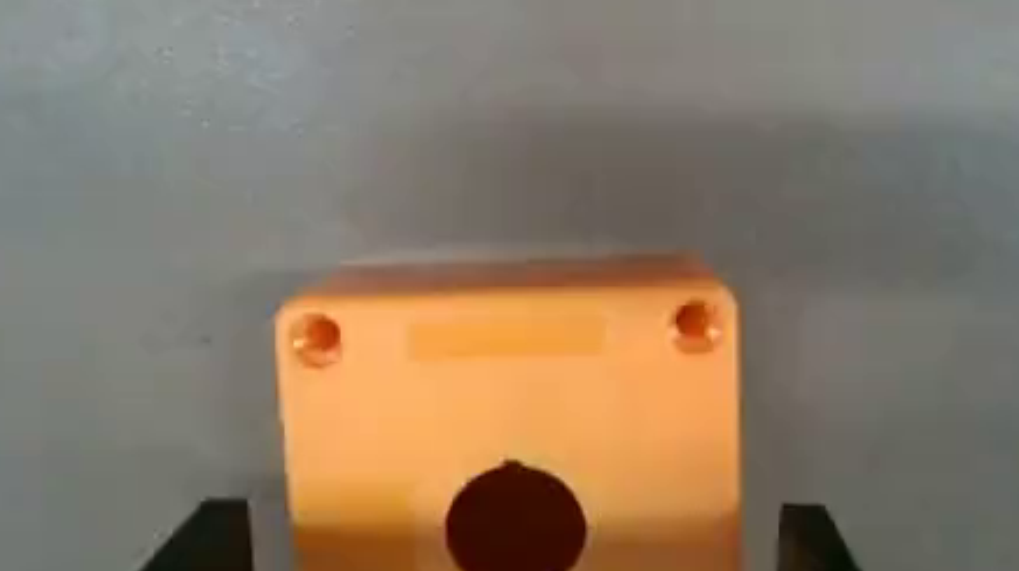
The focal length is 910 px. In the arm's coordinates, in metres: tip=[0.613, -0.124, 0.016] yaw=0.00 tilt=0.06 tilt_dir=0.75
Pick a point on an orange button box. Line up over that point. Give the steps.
Orange button box: pixel (511, 423)
Where the gripper would land: (520, 518)
Offset right in the picture ≈ 0.000 m
Offset up in the picture ≈ 0.021 m
Picture right, in the arm's axes = (cos(yaw), sin(yaw)) = (cos(0.00), sin(0.00)) = (1.000, 0.000)
Picture up, in the arm's axes = (-sin(yaw), cos(yaw)) = (0.000, 1.000)
Move = offset right × picture right + offset up × picture up = 0.000 × (1.000, 0.000) + 0.021 × (0.000, 1.000) = (0.000, 0.021) m
Goal = tip + move = (0.613, -0.124) + (0.000, 0.021) = (0.613, -0.103) m
Length of the move = √(0.000² + 0.021²) = 0.021 m
Already lined up (within 0.02 m)? 0.021 ≥ 0.02, so no
